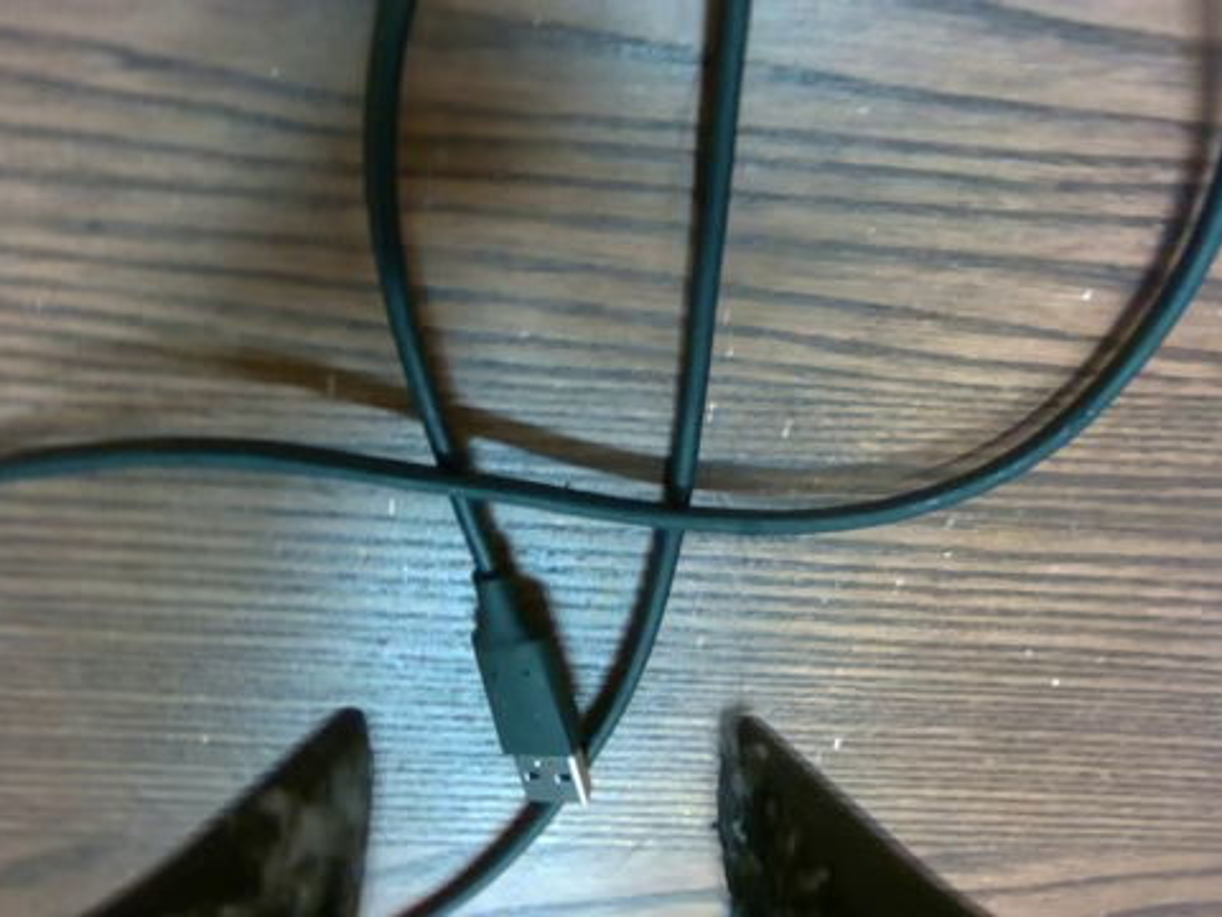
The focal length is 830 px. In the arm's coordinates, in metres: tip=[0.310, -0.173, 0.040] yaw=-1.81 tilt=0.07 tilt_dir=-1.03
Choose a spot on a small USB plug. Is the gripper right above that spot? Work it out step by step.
Small USB plug: at (518, 661)
Going straight down, the gripper lands at: (533, 549)
Gap right in the picture ≈ -0.003 m
Gap up in the picture ≈ -0.017 m
Picture right, in the arm's axes = (cos(yaw), sin(yaw)) = (cos(-1.81), sin(-1.81)) = (-0.237, -0.972)
Picture up, in the arm's axes = (-sin(yaw), cos(yaw)) = (0.972, -0.237)
Move = gap right × picture right + gap up × picture up = -0.003 × (-0.237, -0.972) + (-0.017) × (0.972, -0.237) = (-0.016, 0.007) m
Goal = tip + move = (0.310, -0.173) + (-0.016, 0.007) = (0.294, -0.166) m
Length of the move = √((-0.016)² + 0.007²) = 0.017 m
Lined up (within 0.02 m)? 0.017 < 0.02, so yes
